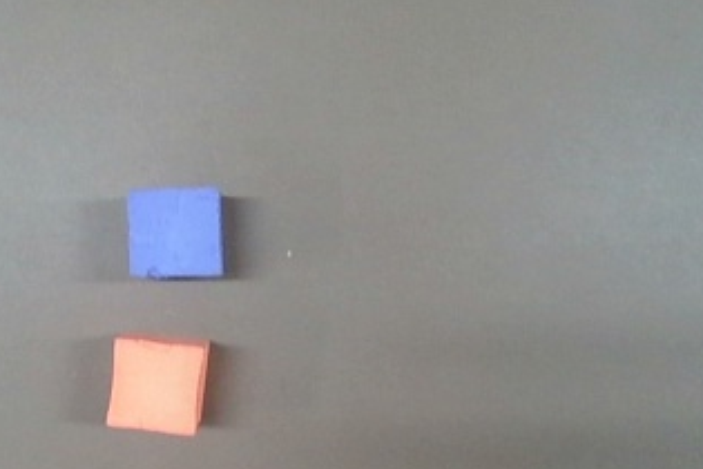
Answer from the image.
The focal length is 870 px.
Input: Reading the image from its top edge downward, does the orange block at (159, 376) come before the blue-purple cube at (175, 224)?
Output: No.
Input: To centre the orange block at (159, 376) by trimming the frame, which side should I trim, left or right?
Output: Right.
